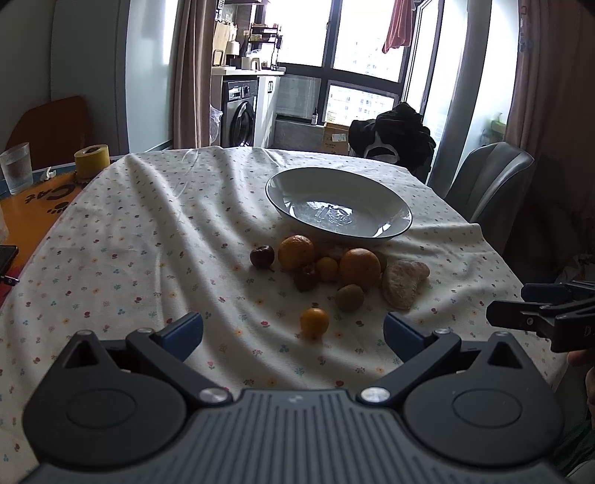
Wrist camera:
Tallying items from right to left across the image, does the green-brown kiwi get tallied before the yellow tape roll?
Yes
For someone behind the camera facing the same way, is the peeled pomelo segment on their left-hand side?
No
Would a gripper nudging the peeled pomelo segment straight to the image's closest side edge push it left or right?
Right
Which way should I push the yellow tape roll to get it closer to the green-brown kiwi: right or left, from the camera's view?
Right
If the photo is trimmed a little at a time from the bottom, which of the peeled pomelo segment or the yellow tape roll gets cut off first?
The peeled pomelo segment
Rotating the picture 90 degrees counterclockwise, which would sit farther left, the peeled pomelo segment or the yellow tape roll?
The yellow tape roll
